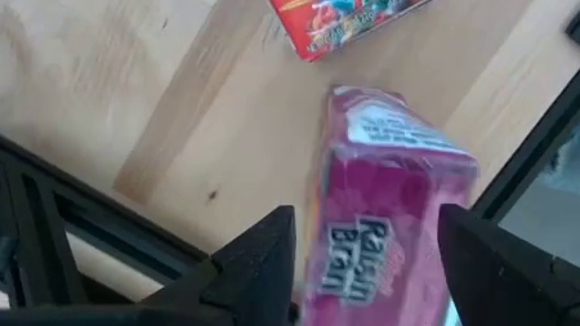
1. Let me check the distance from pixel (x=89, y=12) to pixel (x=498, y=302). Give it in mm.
Approx. 240 millimetres
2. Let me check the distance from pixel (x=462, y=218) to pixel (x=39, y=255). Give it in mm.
Approx. 194 millimetres
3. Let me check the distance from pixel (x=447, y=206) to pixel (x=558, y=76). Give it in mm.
Approx. 163 millimetres
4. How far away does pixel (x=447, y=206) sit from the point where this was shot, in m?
Approx. 0.102 metres
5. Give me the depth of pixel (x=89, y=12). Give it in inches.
Approx. 9.1 inches
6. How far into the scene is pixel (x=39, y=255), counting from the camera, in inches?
Approx. 8.1 inches
